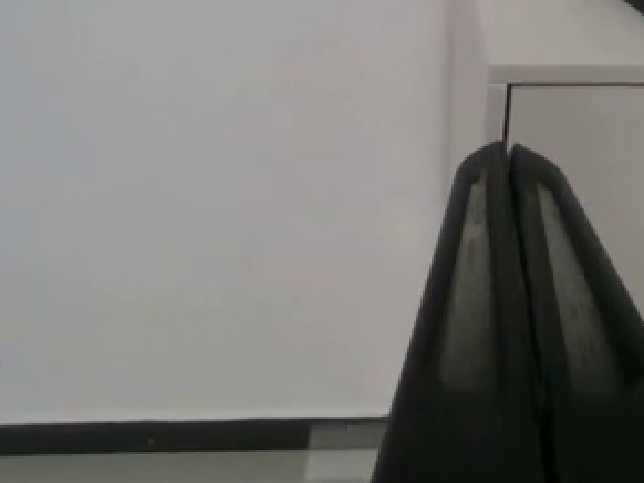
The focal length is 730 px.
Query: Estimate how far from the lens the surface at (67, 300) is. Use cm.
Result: Measured from the camera, the surface at (67, 300) is 75.6 cm away.
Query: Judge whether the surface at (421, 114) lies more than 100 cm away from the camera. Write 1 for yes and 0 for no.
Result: 0
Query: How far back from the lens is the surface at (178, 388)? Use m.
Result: The estimated depth of the surface at (178, 388) from the camera is 0.845 m.
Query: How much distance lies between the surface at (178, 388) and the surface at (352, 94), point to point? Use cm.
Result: The Euclidean distance from the surface at (178, 388) to the surface at (352, 94) measures 42.8 cm.
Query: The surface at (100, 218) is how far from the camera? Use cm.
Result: The distance between the lens and the surface at (100, 218) is 68.2 cm.
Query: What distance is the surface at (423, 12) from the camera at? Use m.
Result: The camera is separated from the surface at (423, 12) by 0.522 m.
